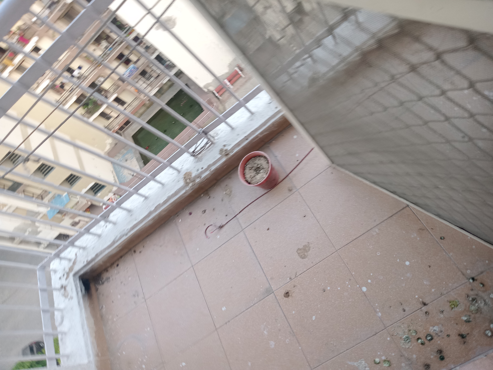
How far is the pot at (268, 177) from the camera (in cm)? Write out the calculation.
Opposite edges: (237, 173), (277, 173)
Real span ≈ 17.0 cm
Apparent span = 277 − 237 = 40 px
Focal length ≈ 400 px
Depth = focal length × real span / apparent span = 400 × 17.0 / 40 = 170.0 cm
